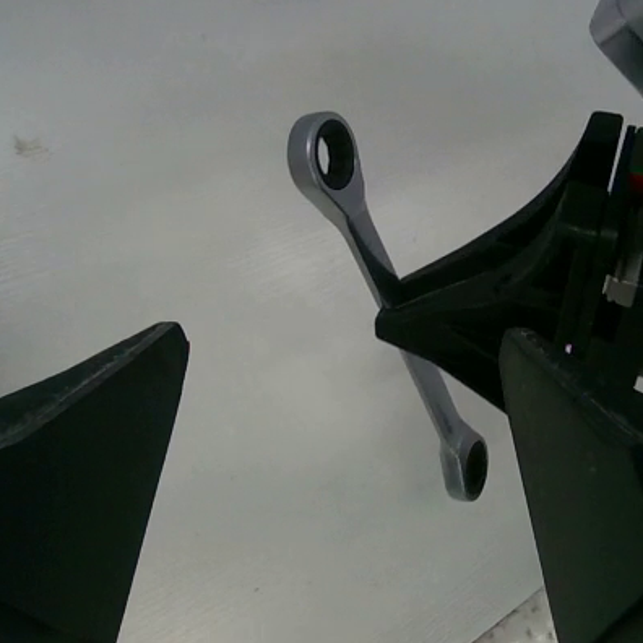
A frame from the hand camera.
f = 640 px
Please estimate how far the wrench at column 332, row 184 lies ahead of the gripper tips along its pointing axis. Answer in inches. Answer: Approx. 3.6 inches
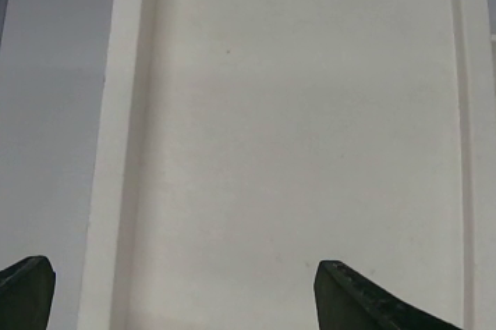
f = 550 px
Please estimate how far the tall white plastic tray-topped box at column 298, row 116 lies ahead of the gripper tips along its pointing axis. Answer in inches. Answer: Approx. 5.4 inches
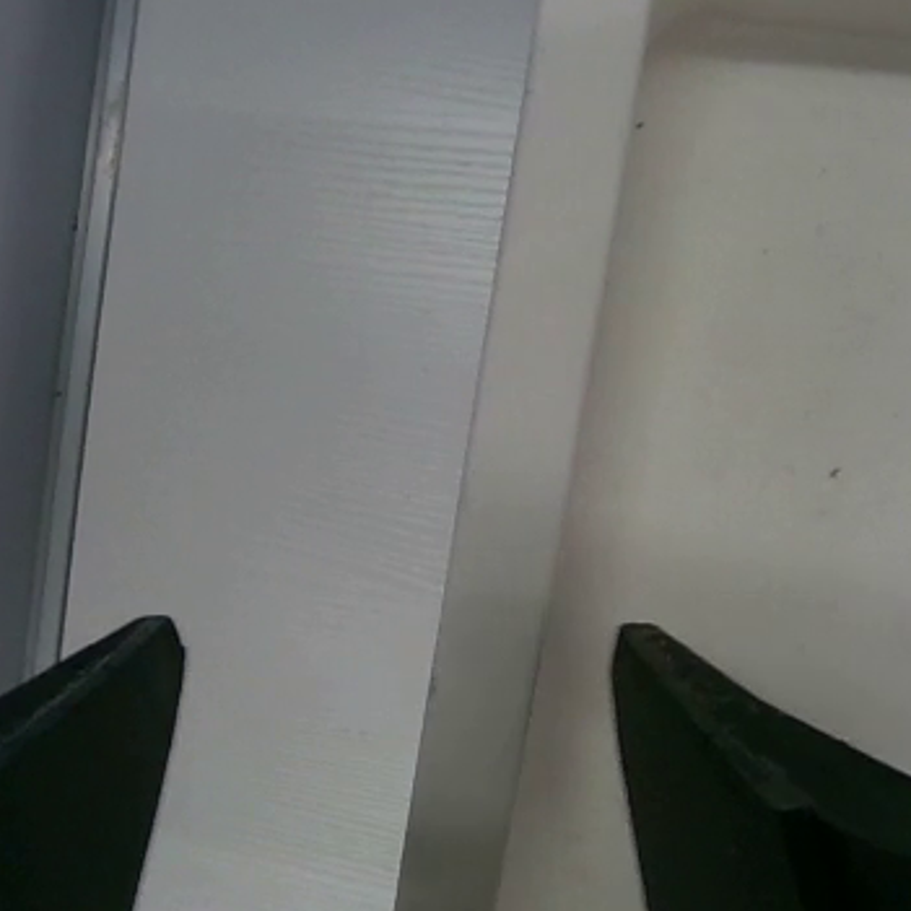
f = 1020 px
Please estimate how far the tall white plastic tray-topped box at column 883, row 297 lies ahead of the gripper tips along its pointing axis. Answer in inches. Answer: Approx. 1.9 inches
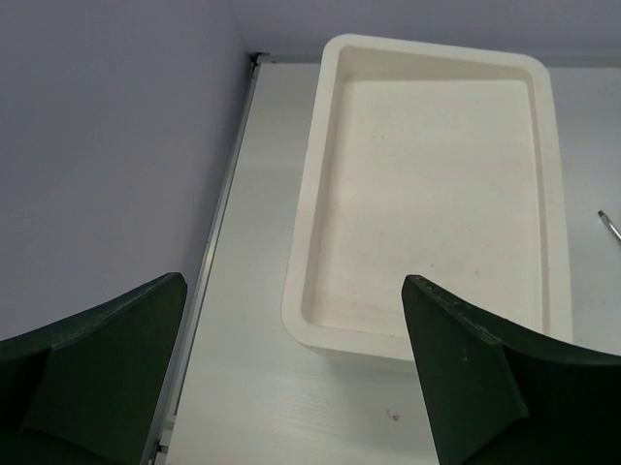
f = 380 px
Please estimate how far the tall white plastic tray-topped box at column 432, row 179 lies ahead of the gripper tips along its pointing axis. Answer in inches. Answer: Approx. 5.9 inches
